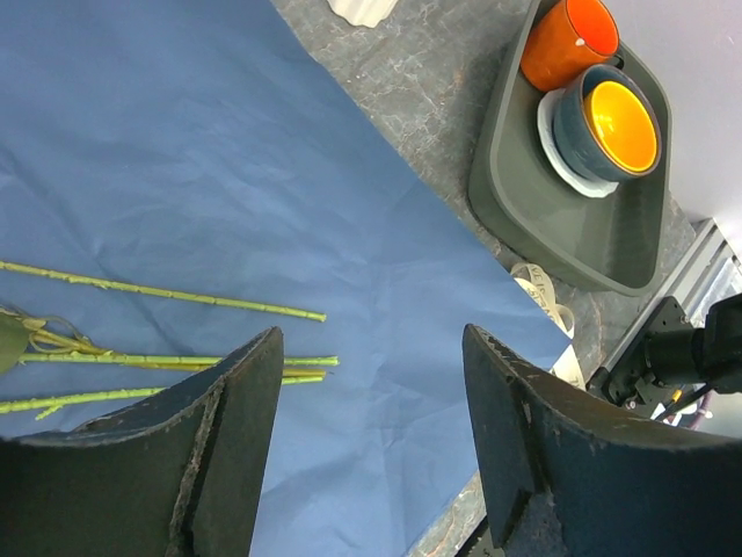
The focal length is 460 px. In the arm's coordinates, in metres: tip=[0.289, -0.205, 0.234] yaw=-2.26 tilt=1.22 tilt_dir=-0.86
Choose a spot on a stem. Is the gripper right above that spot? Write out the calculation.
Stem: pixel (75, 279)
Spot straight below the gripper: (251, 386)
Offset right in the picture ≈ -0.122 m
Offset up in the picture ≈ 0.065 m
Picture right, in the arm's axes = (cos(yaw), sin(yaw)) = (cos(-2.26), sin(-2.26)) = (-0.636, -0.772)
Picture up, in the arm's axes = (-sin(yaw), cos(yaw)) = (0.772, -0.636)
Move = offset right * picture right + offset up * picture up = -0.122 * (-0.636, -0.772) + 0.065 * (0.772, -0.636) = (0.128, 0.053) m
Goal = tip + move = (0.289, -0.205) + (0.128, 0.053) = (0.417, -0.152) m
Distance to move = sqrt(0.128^2 + 0.053^2) = 0.139 m
Lined up (within 0.02 m)? 0.139 >= 0.02, so no
